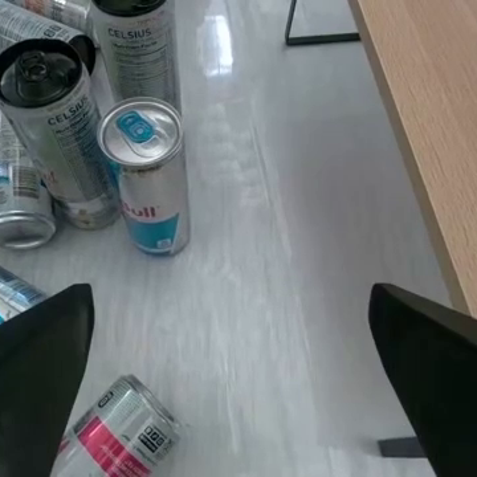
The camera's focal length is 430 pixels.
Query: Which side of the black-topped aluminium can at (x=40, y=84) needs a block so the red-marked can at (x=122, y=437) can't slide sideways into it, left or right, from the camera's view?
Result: right
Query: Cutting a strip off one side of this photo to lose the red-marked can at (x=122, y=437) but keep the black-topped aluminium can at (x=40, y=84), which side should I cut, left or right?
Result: right
